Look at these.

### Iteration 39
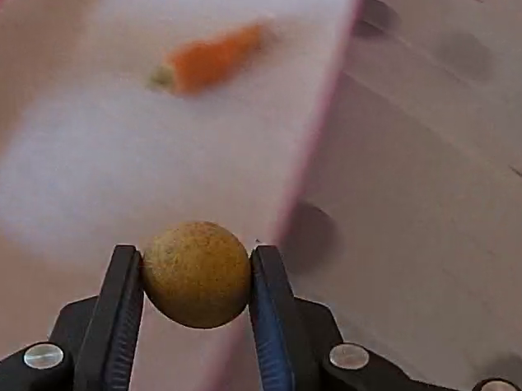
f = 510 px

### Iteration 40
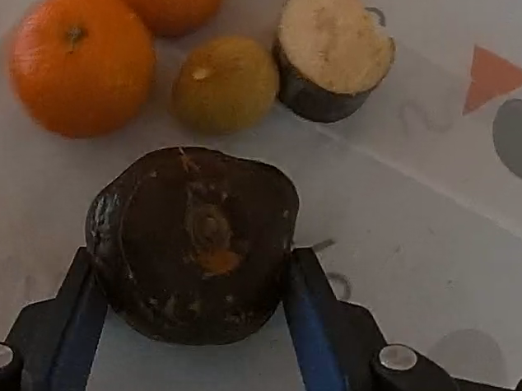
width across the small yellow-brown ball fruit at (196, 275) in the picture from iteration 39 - 23 mm
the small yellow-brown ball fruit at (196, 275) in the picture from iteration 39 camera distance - 103 mm
